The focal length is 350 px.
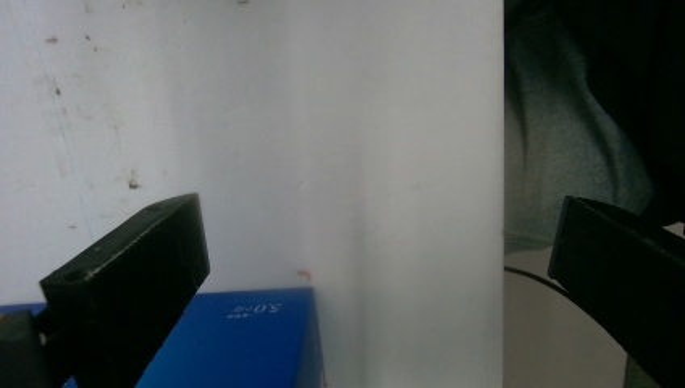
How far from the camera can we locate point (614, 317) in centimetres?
7.5

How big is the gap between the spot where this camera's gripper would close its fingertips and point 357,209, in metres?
0.134

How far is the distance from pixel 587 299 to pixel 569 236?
0.049ft

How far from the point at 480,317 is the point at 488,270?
38 mm

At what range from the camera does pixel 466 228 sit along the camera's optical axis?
0.817 feet

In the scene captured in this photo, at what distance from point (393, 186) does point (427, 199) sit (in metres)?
0.026

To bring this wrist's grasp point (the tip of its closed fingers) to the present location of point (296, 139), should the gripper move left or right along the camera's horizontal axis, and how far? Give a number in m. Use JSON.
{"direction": "left", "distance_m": 0.041}

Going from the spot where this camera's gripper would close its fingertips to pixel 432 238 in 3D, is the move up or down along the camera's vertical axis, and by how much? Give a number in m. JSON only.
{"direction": "down", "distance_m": 0.024}

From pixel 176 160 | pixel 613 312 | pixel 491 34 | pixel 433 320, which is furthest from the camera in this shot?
pixel 433 320

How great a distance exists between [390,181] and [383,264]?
0.201 ft

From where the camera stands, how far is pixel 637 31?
0.271 m

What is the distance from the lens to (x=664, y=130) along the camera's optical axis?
0.281 metres

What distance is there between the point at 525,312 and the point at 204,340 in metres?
1.020

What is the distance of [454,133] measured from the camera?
0.770 ft

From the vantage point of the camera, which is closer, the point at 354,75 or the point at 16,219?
the point at 354,75

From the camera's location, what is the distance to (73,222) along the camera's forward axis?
0.252 metres

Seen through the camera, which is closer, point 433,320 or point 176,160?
point 176,160

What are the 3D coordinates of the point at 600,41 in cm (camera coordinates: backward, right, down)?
(-28.9, 21.4, -12.7)

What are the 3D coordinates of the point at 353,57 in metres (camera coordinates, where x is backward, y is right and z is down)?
(-0.225, 0.006, -0.088)

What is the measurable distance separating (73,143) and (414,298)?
265 millimetres

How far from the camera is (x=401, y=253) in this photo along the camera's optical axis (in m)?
0.254

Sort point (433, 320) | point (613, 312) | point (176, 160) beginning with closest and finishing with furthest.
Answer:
1. point (613, 312)
2. point (176, 160)
3. point (433, 320)

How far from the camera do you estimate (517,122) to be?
13.51 inches

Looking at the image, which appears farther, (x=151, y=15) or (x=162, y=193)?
(x=162, y=193)

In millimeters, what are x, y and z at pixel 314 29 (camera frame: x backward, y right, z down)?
(-222, -18, -104)

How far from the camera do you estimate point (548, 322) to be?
0.996 meters

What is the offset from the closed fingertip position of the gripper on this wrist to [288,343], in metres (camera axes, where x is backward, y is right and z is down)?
(-0.084, -0.040, 0.077)
